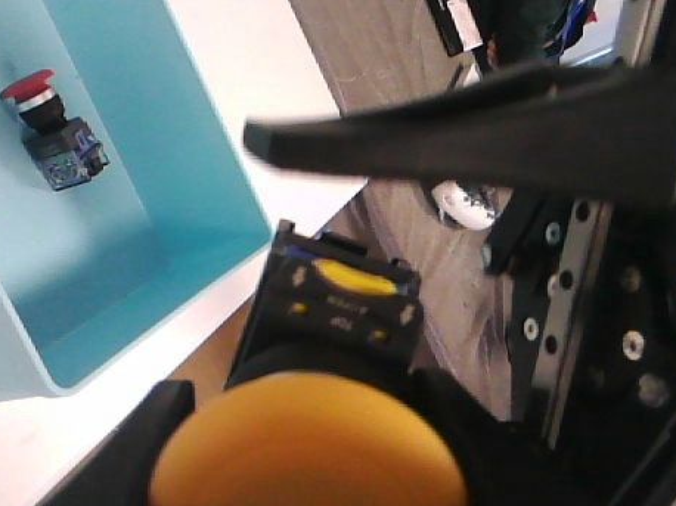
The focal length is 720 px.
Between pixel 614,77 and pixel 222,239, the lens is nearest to pixel 614,77.
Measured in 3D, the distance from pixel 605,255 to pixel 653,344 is 2 centimeters.
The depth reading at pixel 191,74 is 53 centimeters.
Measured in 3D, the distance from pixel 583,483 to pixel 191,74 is 44 centimeters.
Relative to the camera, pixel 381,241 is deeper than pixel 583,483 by 84 centimeters.
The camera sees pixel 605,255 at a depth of 16 centimeters.
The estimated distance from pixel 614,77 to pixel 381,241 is 87 centimeters.
